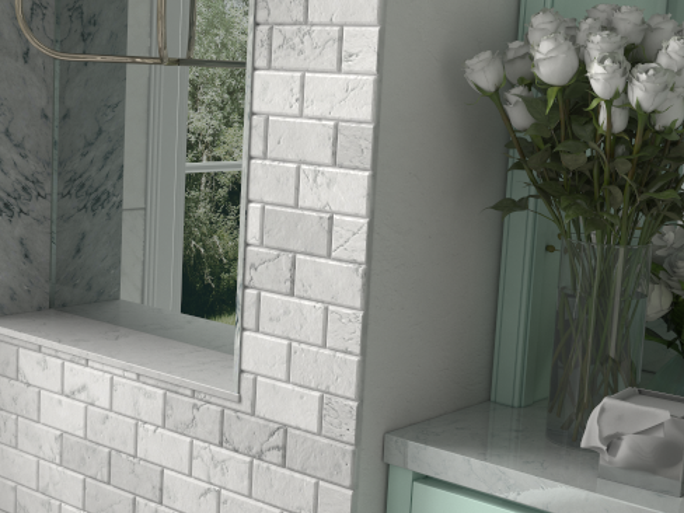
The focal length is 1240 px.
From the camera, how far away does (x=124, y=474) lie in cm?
213

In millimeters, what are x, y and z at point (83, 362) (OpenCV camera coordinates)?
(-459, 188, 2178)

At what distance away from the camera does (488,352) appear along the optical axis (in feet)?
6.80

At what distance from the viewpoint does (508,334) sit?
205cm

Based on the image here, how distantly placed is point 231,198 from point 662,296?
2.42 ft

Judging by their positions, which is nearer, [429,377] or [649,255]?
[649,255]

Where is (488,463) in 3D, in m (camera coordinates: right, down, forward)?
(0.20, 0.29, 1.75)

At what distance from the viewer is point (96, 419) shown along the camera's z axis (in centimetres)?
217

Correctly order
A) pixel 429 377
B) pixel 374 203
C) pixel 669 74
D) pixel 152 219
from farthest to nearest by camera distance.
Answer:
pixel 152 219, pixel 429 377, pixel 374 203, pixel 669 74

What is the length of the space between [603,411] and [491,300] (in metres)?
0.40

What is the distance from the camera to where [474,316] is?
2.02m

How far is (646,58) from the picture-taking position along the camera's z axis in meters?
1.81

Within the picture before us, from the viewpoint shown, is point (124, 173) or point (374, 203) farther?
point (124, 173)

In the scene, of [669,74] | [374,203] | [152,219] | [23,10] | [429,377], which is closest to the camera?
[669,74]

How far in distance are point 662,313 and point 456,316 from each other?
0.32 meters

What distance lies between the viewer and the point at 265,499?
76.0 inches

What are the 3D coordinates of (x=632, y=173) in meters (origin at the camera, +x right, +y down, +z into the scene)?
(0.39, -0.11, 1.72)

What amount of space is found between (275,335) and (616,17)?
68cm

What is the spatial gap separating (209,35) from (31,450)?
84 cm

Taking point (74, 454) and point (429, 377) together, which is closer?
point (429, 377)

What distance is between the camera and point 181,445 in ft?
6.69

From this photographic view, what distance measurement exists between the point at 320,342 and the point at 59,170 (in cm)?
87

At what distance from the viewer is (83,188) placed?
7.93 feet
